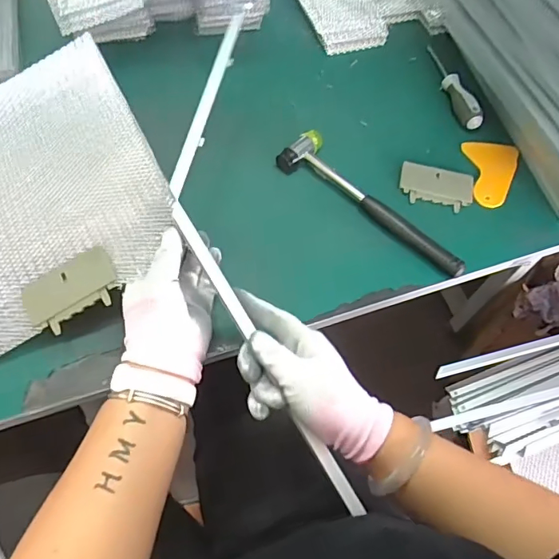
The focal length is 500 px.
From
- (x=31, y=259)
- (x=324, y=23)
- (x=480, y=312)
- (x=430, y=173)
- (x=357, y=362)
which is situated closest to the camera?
(x=31, y=259)

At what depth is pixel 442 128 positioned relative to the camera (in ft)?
2.068

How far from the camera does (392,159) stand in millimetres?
602

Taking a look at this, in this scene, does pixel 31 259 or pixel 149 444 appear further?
pixel 31 259

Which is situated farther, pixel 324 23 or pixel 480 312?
pixel 480 312

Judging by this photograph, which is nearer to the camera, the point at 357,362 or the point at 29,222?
the point at 29,222

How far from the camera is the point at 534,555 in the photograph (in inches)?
14.64

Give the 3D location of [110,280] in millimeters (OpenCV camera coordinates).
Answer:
(-154, 1, 452)

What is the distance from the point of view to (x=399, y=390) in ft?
4.464

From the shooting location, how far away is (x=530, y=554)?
373 mm

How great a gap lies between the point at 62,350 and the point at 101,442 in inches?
4.91

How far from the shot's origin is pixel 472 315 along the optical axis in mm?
1227

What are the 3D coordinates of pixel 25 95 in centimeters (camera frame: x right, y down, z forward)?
(-28.5, -20.6, 55.6)

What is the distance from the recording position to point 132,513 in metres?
0.354

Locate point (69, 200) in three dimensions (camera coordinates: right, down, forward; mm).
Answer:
(-206, -77, 487)

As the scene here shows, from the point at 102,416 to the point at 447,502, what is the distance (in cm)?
28.4

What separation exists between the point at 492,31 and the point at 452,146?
13.2 cm

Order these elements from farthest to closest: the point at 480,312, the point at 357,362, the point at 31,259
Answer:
the point at 357,362, the point at 480,312, the point at 31,259

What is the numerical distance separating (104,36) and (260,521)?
0.616 metres

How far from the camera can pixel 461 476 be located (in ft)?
1.326

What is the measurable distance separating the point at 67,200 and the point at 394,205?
356mm

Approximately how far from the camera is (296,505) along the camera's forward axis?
50.4 centimetres

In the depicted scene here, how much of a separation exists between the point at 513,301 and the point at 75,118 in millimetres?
919
